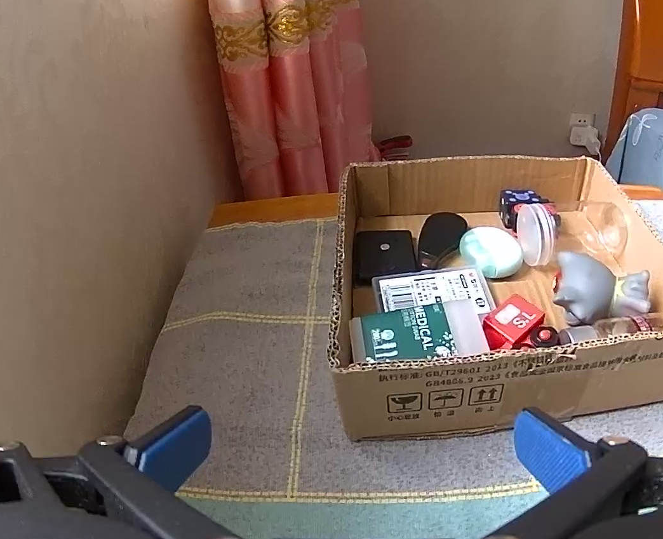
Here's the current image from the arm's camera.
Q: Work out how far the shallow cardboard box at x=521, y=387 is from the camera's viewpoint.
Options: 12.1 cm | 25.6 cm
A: 25.6 cm
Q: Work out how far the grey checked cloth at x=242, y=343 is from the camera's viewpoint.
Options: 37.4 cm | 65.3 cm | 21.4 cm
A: 37.4 cm
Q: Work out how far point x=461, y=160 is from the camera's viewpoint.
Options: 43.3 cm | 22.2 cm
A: 43.3 cm
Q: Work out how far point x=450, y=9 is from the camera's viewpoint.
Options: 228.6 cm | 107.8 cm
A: 107.8 cm
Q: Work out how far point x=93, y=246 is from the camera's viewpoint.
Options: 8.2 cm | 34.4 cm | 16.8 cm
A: 34.4 cm
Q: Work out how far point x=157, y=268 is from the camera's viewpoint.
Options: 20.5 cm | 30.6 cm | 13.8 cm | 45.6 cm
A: 45.6 cm
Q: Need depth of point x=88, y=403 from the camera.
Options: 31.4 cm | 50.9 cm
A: 31.4 cm
